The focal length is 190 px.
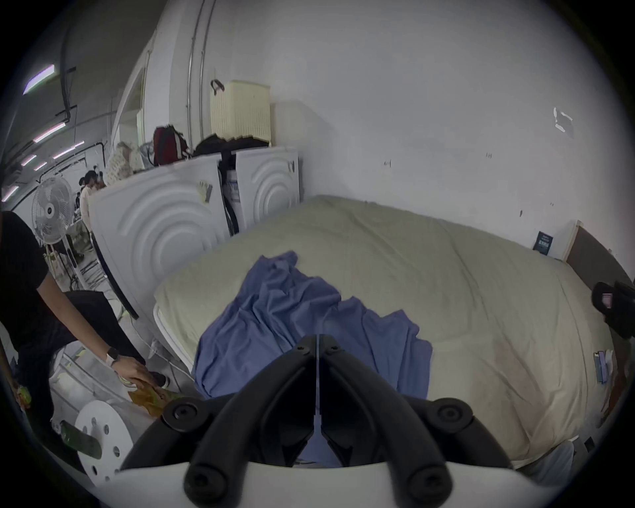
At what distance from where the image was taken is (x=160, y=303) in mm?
401

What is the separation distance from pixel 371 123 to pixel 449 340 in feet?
3.951

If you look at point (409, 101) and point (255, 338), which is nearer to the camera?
point (255, 338)

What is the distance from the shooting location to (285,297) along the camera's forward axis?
0.400 m

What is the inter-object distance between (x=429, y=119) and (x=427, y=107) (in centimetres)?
7.6

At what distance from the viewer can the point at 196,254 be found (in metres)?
0.684

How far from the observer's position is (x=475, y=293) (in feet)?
1.335

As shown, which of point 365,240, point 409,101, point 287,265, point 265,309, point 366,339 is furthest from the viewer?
point 409,101

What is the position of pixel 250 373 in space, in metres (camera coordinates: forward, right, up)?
(0.274, -0.117, -0.208)

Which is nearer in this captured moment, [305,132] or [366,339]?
[366,339]

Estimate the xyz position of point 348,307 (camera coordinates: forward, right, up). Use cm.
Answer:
(38.9, 6.6, -11.3)

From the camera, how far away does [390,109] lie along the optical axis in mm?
866

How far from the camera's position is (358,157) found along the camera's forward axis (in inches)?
44.03

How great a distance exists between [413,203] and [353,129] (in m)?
0.622

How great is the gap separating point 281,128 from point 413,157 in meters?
0.997

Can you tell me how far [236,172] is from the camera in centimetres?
76.8

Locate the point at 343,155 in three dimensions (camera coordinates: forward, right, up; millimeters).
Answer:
(1158, 173, 672)

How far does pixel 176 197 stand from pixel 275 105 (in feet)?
3.839

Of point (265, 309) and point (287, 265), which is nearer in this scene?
point (265, 309)

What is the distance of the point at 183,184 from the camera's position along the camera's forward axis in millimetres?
551

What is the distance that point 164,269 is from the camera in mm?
549

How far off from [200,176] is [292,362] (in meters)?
0.784

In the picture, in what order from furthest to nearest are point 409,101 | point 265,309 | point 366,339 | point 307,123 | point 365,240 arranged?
point 307,123
point 409,101
point 365,240
point 265,309
point 366,339
